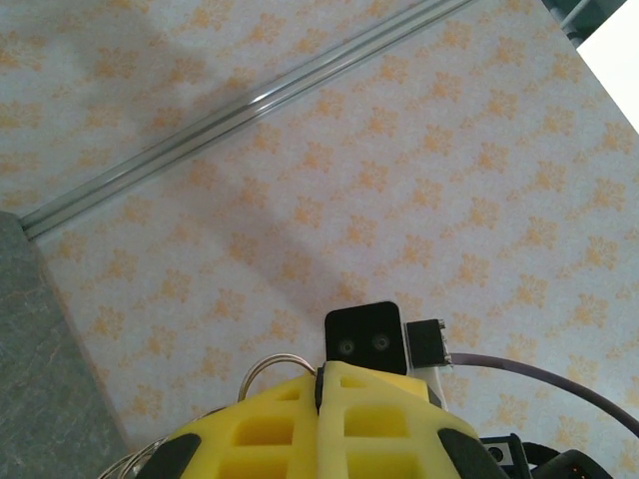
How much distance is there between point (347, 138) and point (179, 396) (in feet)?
1.640

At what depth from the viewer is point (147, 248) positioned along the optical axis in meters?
0.646

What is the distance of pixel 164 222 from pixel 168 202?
0.034 m

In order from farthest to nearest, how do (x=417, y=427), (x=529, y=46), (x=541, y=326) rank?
(x=529, y=46) > (x=541, y=326) > (x=417, y=427)

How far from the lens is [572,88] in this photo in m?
0.645

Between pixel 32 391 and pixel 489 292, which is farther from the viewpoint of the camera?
pixel 489 292

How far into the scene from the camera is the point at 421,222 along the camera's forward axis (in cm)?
63.6

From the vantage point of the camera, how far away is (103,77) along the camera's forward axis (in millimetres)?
450

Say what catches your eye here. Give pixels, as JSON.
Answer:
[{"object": "keyring", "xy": [265, 363]}]

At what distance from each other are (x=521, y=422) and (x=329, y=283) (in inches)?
14.32

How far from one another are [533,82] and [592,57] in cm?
170.9

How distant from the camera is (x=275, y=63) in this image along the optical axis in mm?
593

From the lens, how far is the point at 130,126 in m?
0.557

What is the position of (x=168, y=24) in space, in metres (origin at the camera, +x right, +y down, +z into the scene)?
(-0.162, -0.239, 0.430)

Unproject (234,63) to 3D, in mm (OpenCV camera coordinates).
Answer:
(-112, -248, 546)

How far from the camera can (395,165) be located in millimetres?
647

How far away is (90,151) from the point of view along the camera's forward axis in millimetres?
561

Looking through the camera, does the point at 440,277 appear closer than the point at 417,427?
No
